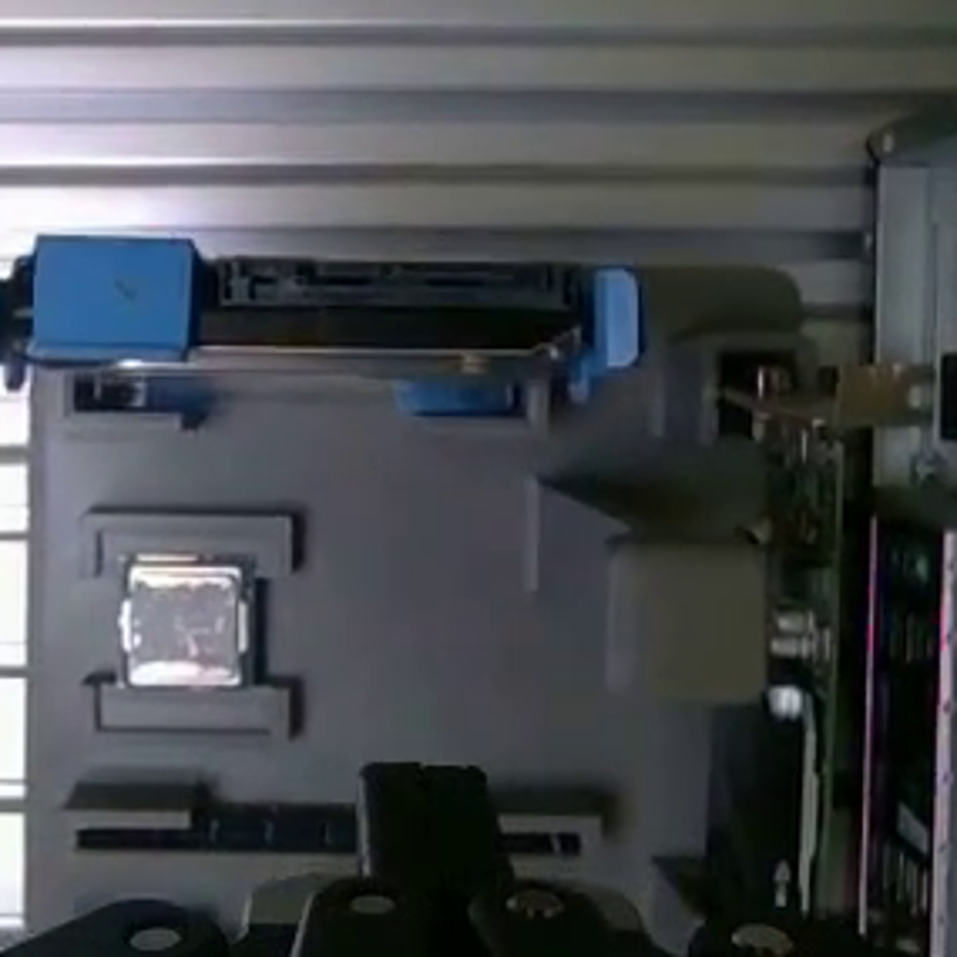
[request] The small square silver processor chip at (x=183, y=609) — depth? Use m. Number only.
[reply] 0.359
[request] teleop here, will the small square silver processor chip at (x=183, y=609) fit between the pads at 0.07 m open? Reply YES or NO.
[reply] YES
